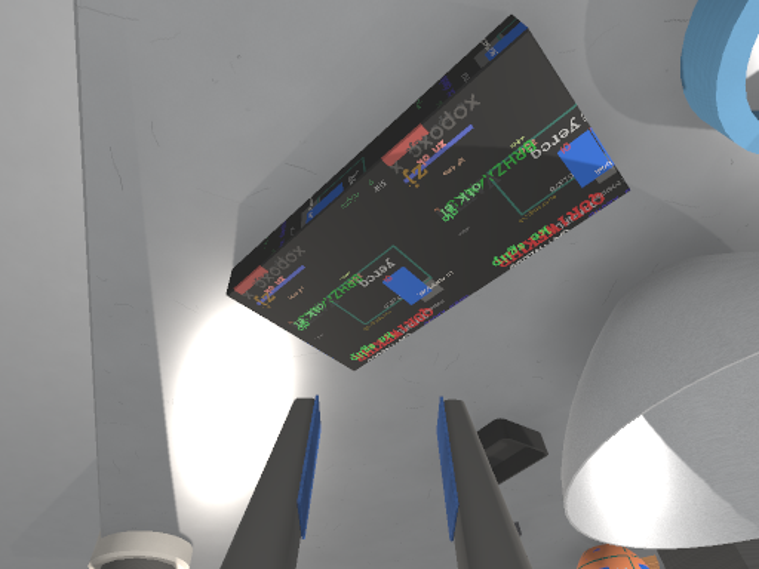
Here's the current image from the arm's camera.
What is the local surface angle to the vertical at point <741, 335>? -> 14 deg.
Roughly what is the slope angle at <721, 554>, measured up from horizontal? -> 90 deg.
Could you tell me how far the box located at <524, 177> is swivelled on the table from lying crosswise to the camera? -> 43 deg.
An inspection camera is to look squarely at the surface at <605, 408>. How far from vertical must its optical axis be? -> 72 deg.
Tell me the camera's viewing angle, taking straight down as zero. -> 42 deg.
